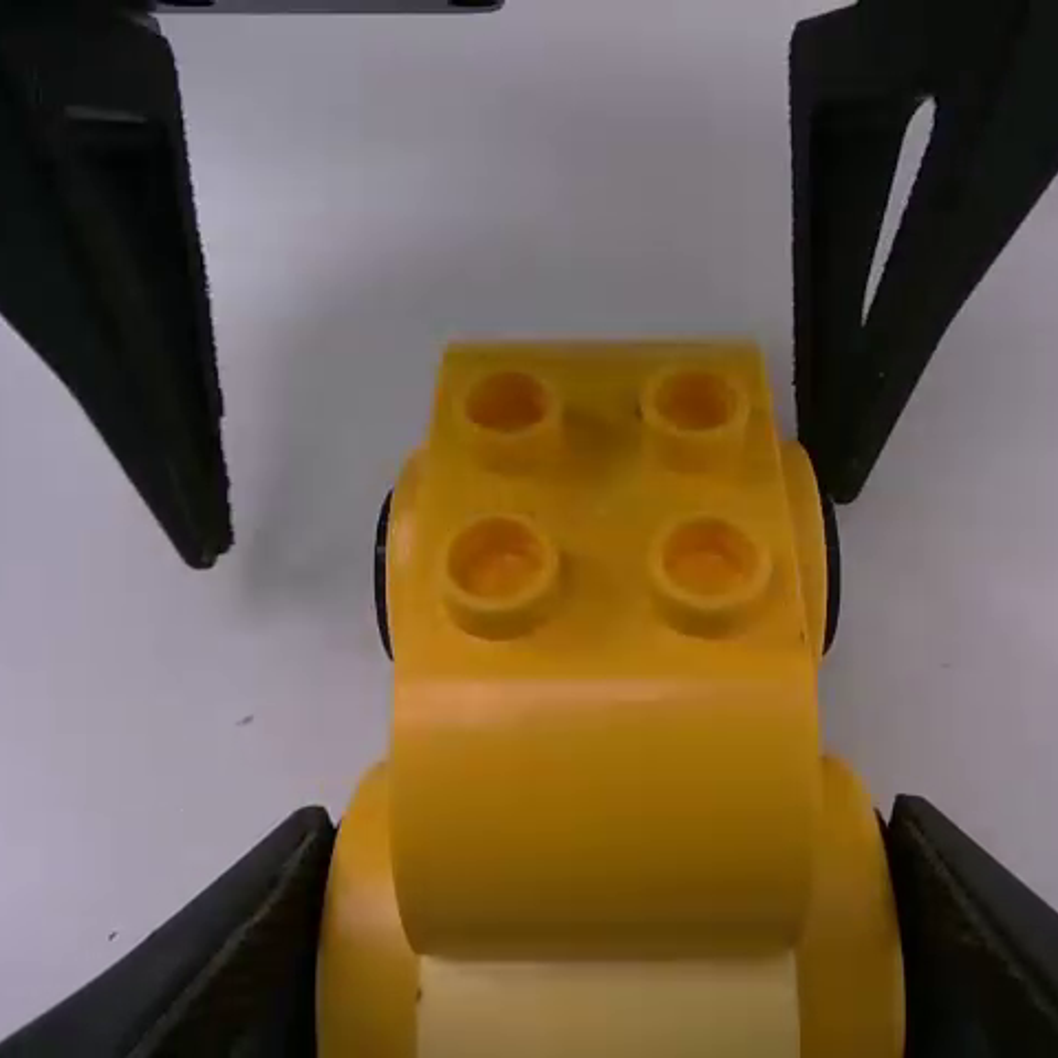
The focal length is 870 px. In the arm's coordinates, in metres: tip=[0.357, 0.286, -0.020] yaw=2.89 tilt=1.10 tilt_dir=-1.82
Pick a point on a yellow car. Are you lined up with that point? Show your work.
Yellow car: pixel (600, 772)
Where the gripper would land, going straight down: (615, 856)
Offset right in the image ~ -0.001 m
Offset up in the image ~ -0.003 m
Image right, in the arm's axes = (cos(yaw), sin(yaw)) = (cos(2.89), sin(2.89)) = (-0.969, 0.249)
Image up, in the arm's axes = (-sin(yaw), cos(yaw)) = (-0.249, -0.969)
Move = offset right * image right + offset up * image up = -0.001 * (-0.969, 0.249) + (-0.003) * (-0.249, -0.969) = (0.002, 0.003) m
New position = tip + move = (0.357, 0.286) + (0.002, 0.003) = (0.359, 0.289) m
Length of the move = sqrt(0.002**2 + 0.003**2) = 0.004 m
Lined up (within 0.02 m)? 0.004 < 0.02, so yes
